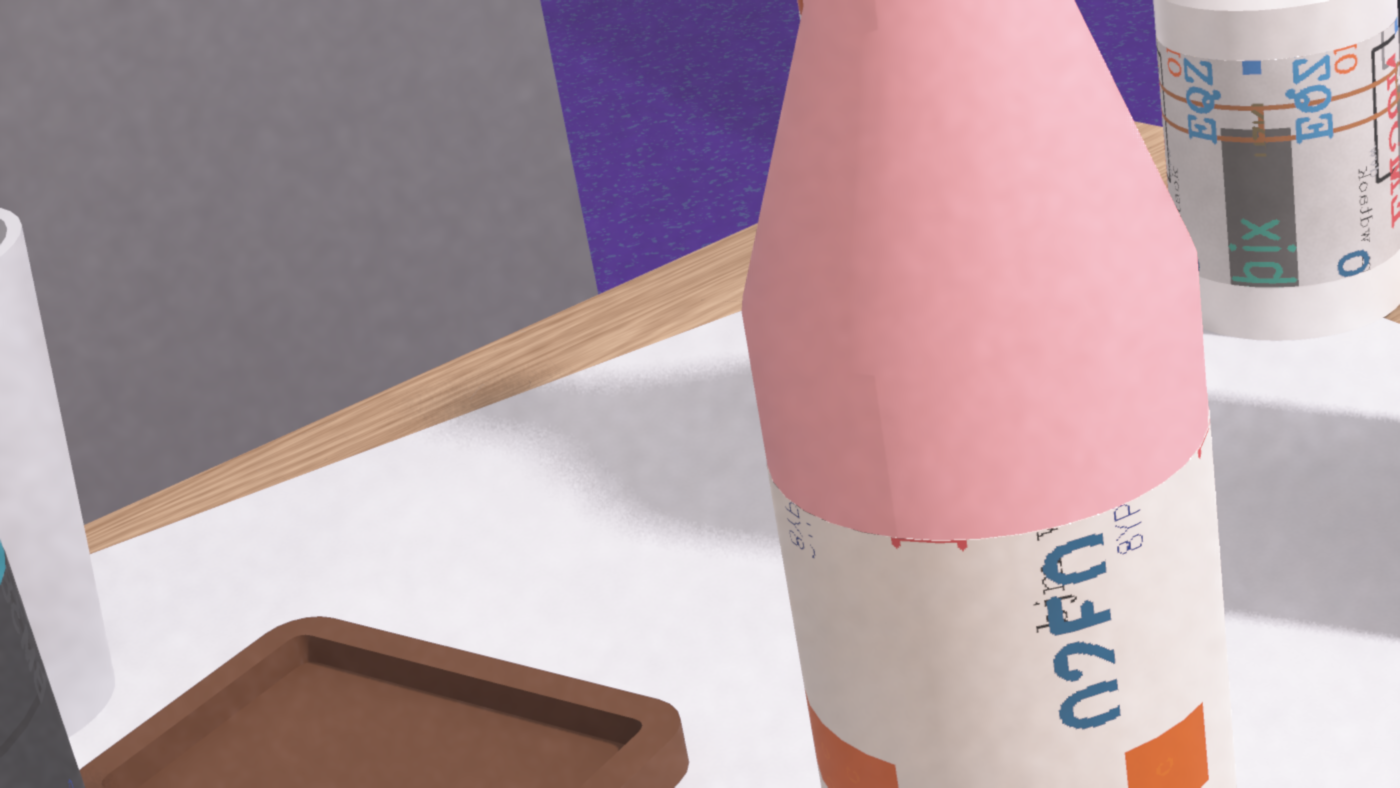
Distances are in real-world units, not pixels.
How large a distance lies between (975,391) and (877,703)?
5.1 centimetres

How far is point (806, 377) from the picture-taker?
28.0 cm

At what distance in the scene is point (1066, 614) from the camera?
11.19 inches

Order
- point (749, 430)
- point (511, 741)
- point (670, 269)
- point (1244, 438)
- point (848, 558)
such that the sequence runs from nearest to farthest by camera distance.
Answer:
point (848, 558) < point (511, 741) < point (1244, 438) < point (749, 430) < point (670, 269)

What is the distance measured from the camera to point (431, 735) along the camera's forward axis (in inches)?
18.39

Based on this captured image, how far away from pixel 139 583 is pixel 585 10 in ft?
10.584

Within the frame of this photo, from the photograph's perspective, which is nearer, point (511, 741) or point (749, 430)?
point (511, 741)

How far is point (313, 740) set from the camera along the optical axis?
0.473 m

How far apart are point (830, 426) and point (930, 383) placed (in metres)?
0.016

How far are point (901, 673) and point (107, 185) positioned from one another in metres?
0.699

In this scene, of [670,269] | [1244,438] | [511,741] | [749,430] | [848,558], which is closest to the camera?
[848,558]

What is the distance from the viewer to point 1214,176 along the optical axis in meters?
0.564

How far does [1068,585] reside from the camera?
28.2 cm

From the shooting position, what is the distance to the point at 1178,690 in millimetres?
297

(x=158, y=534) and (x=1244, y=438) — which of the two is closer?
(x=1244, y=438)

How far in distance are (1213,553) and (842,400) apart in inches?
2.36

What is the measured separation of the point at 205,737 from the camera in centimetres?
48.1

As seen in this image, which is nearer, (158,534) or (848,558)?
(848,558)

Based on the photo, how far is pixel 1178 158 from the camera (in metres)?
0.574

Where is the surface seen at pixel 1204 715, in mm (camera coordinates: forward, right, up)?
(304, 68, -44)

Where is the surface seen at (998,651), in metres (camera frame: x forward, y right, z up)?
(0.286, 0.038, -0.033)

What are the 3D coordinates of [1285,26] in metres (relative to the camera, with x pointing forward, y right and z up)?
(0.539, 0.141, 0.088)

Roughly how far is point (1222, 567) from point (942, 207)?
0.237 m
